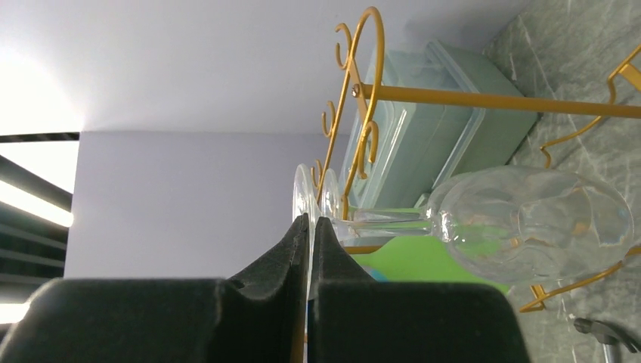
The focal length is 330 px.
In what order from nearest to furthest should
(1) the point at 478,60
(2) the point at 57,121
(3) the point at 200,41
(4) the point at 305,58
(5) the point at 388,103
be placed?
(5) the point at 388,103, (1) the point at 478,60, (3) the point at 200,41, (4) the point at 305,58, (2) the point at 57,121

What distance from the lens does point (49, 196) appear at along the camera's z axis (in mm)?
2685

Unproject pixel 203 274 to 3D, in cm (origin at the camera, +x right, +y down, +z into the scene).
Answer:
(-32.0, 24.7, 85.3)

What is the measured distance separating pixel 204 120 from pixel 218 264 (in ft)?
1.263

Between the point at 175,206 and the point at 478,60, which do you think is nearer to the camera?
the point at 478,60

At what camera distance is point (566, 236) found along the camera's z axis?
173 mm

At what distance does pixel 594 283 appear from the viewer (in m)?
0.393

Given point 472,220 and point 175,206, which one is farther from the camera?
point 175,206

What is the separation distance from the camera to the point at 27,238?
96.76 inches

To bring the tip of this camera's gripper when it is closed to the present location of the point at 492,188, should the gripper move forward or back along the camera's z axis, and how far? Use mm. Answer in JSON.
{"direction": "forward", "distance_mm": 32}

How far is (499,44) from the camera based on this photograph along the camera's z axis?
556 mm

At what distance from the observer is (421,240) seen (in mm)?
303

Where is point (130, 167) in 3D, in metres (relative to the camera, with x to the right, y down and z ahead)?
(-0.532, -0.034, 0.884)

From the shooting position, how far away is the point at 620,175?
0.366 meters

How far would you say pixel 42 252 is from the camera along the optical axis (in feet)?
8.572

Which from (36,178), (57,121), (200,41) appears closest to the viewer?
(200,41)

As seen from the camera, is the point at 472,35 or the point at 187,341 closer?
the point at 187,341

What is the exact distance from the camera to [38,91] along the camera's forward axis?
705 mm

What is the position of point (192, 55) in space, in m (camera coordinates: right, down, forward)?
(-0.262, -0.243, 0.636)

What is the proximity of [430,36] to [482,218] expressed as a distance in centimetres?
49.3

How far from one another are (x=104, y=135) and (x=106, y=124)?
0.163ft

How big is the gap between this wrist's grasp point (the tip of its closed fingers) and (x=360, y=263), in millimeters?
181

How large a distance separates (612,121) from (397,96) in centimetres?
31.6

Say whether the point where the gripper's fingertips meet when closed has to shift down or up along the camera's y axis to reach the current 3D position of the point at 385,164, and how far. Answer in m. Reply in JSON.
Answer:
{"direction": "up", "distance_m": 0.043}

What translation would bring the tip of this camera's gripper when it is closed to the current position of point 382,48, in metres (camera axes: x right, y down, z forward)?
(0.037, -0.093, 0.034)

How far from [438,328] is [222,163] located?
953mm

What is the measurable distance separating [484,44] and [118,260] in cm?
96.2
